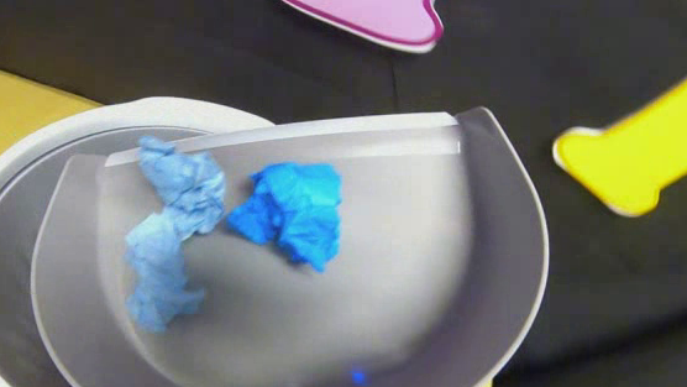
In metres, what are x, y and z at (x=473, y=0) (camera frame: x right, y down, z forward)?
(0.110, -0.177, 0.270)

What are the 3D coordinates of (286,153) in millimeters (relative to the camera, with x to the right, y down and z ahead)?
(-25, -20, 172)

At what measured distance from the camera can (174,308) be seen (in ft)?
0.46

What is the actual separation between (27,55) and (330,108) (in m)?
0.49

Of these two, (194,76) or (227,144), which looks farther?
(194,76)

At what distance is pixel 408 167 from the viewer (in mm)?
174

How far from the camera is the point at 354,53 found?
338 millimetres

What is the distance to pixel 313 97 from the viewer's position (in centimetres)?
39.4

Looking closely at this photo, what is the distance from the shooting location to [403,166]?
17.5 centimetres

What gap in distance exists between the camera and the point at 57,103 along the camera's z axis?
0.49 m

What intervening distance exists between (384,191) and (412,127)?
36mm

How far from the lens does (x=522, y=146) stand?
36.2 centimetres

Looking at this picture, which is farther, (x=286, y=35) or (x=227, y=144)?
(x=286, y=35)

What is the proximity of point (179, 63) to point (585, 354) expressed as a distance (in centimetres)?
84.4

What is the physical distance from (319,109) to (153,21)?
0.687 ft

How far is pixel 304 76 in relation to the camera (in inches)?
14.72
